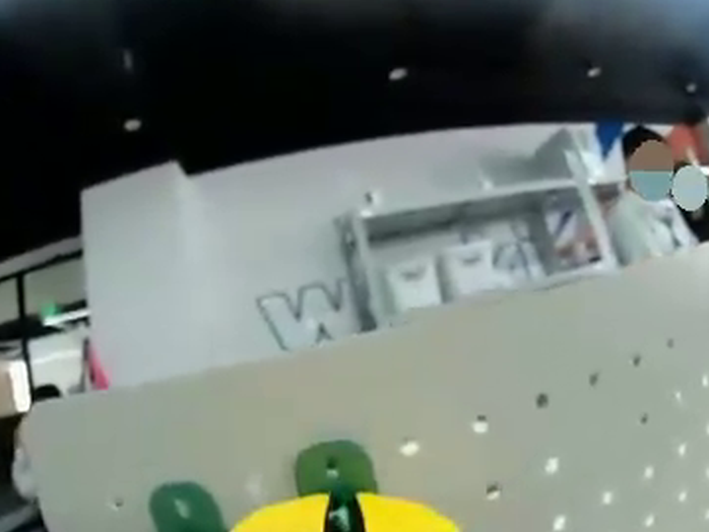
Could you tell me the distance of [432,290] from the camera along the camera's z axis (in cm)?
206.7

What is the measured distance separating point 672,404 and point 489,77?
2.83 metres

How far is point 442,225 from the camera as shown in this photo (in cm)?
264.4

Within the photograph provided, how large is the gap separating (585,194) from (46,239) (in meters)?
4.00

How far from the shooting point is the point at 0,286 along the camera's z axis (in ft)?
9.11

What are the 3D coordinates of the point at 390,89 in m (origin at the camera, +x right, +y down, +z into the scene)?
(0.236, -1.117, 2.479)

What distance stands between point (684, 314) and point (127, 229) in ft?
9.02

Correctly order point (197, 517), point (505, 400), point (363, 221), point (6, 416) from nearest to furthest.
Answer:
point (197, 517)
point (505, 400)
point (363, 221)
point (6, 416)

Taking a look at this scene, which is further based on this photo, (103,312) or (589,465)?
(103,312)

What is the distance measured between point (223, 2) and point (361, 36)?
0.77 meters

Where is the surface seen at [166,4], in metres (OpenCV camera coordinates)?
(-0.841, -1.229, 1.517)

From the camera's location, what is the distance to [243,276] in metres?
2.60

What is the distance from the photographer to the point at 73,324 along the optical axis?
2794 mm

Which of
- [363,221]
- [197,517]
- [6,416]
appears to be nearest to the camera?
[197,517]

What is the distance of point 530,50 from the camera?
2321mm

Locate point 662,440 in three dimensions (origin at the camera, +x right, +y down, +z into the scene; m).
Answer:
(0.138, 0.073, 0.136)

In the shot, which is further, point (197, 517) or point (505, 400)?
point (505, 400)

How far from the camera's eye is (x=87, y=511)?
105 millimetres

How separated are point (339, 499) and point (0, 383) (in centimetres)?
405.4

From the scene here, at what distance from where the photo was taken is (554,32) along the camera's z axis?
2.18m

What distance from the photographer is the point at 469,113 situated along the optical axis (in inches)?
111.33

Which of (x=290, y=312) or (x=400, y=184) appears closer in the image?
(x=290, y=312)

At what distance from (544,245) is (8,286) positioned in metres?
4.48
